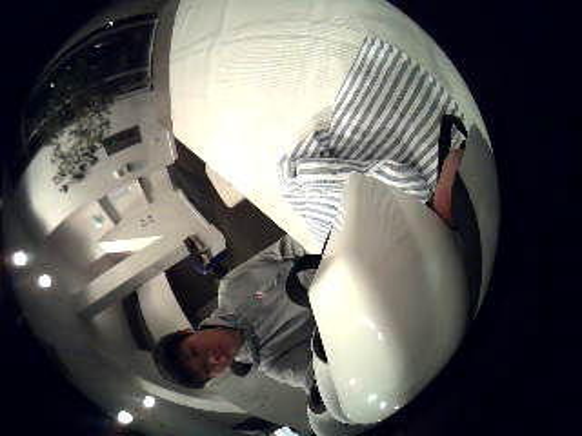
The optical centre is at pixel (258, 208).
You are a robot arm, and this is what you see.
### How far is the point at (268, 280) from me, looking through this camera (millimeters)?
About 496mm.

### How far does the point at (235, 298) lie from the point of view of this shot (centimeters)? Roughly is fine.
The depth is 48cm.

